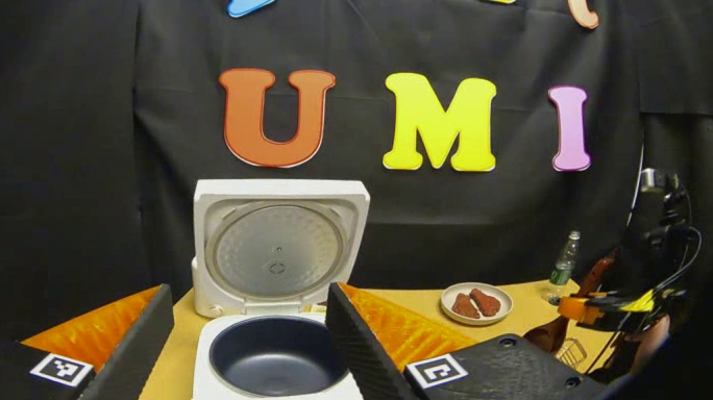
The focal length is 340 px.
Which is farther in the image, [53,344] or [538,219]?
[538,219]

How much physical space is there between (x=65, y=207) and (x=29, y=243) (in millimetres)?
145

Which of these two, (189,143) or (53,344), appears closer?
(53,344)

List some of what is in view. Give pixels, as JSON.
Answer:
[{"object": "wire chopstick holder", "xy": [572, 352]}]

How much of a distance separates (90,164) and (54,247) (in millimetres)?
268

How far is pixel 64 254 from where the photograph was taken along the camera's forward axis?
23.03 inches

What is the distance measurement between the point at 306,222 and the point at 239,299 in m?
0.185

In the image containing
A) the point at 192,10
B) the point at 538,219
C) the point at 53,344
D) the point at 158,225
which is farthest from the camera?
the point at 538,219

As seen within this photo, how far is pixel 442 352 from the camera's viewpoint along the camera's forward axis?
0.099 m

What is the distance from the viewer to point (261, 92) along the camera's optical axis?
818 mm

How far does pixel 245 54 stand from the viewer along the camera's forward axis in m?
0.785

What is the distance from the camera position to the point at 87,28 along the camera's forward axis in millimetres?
507

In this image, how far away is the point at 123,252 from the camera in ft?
2.532

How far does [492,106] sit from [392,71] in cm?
32.3

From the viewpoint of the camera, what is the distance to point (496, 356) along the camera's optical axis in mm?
84

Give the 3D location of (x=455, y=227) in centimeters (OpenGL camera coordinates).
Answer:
(29.5, -9.9, -96.2)

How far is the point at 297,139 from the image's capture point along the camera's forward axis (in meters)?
0.866

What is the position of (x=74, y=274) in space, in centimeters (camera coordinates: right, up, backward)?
(-69.4, -26.6, -61.8)
